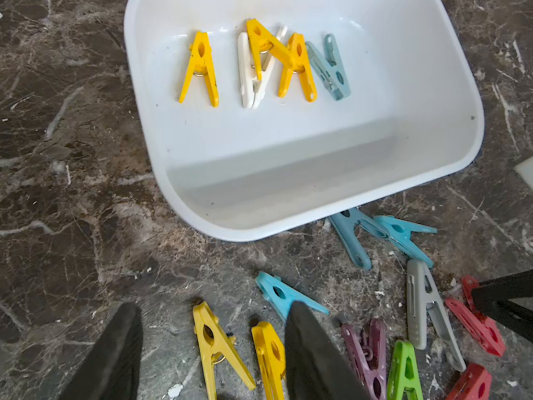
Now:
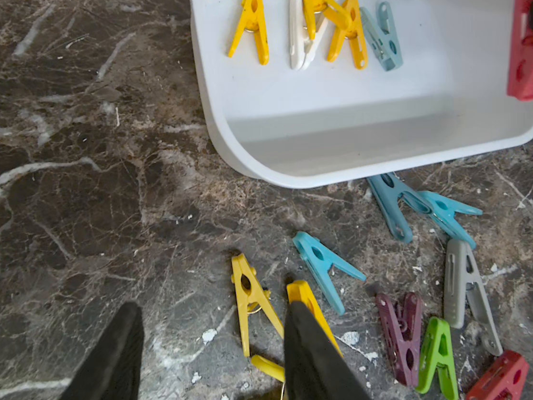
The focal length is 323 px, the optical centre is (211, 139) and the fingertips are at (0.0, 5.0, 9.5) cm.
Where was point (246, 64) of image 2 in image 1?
[197, 108]
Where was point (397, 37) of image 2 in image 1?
[343, 68]
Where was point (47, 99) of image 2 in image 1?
out of view
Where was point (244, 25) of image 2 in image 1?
[193, 69]
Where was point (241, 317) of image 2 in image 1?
[206, 368]
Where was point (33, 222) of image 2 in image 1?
out of view
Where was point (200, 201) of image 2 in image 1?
[159, 252]
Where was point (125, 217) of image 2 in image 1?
[81, 279]
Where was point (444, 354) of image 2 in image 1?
[410, 377]
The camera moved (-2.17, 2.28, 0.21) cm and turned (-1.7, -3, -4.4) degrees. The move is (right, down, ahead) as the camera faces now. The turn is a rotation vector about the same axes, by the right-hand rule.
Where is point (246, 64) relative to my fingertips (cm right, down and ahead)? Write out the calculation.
Same point in image 1: (197, 108)
Lens distortion: small, but non-square pixels can throw off triangulation
Depth by eye ≈ 24.2 cm
Right of the camera ≈ 2.6 cm
Down from the camera ≈ -5.2 cm
Offset = (right, down, depth) - fingertips = (2.6, -5.2, 24.2) - (0.0, 5.0, 9.5) = (2.6, -10.2, 14.7) cm
If I closed now, would that point be between the fingertips? no
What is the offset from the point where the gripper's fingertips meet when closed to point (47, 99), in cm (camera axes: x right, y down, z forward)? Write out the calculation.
Same point in image 1: out of view, so can't triangulate
Depth by eye ≈ 20.8 cm
Right of the camera ≈ -10.6 cm
Down from the camera ≈ -2.4 cm
Offset = (right, down, depth) - fingertips = (-10.6, -2.4, 20.8) - (0.0, 5.0, 9.5) = (-10.6, -7.4, 11.3) cm
If I closed now, would that point be between the fingertips? no
